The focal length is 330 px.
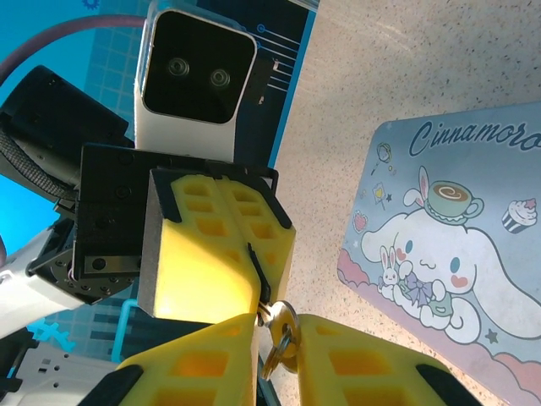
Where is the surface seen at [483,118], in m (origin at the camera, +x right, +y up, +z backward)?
(0.111, 0.046, -0.171)

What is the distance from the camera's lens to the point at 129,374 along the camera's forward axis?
0.201ft

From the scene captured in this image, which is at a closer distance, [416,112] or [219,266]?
[219,266]

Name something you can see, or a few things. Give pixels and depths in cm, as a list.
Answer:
- key (287,322): 8.6 cm
- padlock (259,272): 10.1 cm

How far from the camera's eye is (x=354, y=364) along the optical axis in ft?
0.24

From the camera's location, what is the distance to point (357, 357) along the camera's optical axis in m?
0.07

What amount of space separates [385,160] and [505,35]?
5.59 inches

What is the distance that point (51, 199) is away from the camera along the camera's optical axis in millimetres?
218

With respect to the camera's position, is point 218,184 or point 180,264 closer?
point 180,264

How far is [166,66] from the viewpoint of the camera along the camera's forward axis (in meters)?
0.13

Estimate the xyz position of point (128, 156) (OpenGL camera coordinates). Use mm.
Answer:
(-62, 21, -143)

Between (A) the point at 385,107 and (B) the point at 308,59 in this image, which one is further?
(B) the point at 308,59

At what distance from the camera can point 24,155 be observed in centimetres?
18.9

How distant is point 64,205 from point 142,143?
0.354ft

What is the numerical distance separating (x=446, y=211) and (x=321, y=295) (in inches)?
10.69

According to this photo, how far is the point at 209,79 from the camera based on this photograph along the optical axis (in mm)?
143

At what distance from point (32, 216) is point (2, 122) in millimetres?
607

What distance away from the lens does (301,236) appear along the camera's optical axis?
519 mm
